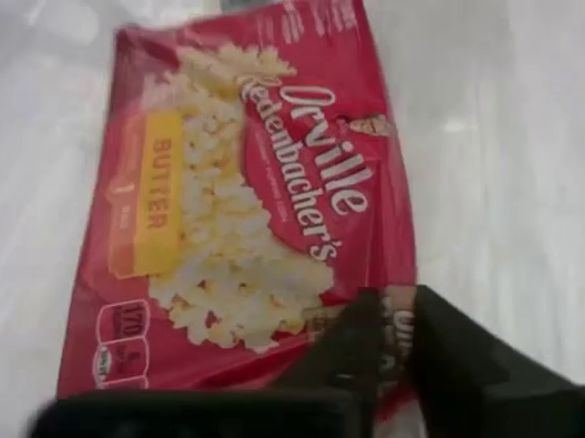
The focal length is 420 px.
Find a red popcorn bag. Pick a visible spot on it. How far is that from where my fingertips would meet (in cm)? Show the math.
Where the fingertips would meet: at (387, 303), depth ≈ 10.9 cm
Red popcorn bag: at (249, 222), depth ≈ 11.8 cm
Ahead = object depth − fingertip depth = 11.8 − 10.9 = 0.9 cm
Right of the fingertips ≈ -3.8 cm
Down from the fingertips ≈ -2.2 cm
Total distance = √(ahead² + right² + down²) = √(0.9² + (-3.8)² + (-2.2)²) = 4.5 cm
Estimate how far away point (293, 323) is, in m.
0.11
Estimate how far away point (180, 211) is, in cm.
12.3
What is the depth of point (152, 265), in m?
0.12
